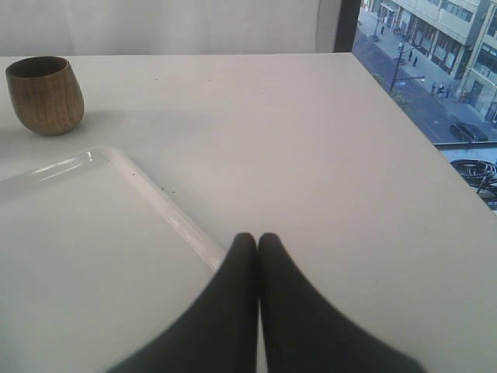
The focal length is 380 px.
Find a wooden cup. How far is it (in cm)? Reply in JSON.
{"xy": [45, 94], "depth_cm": 42.1}
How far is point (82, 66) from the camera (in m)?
0.639
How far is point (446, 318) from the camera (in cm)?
26.7
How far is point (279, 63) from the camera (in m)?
0.666
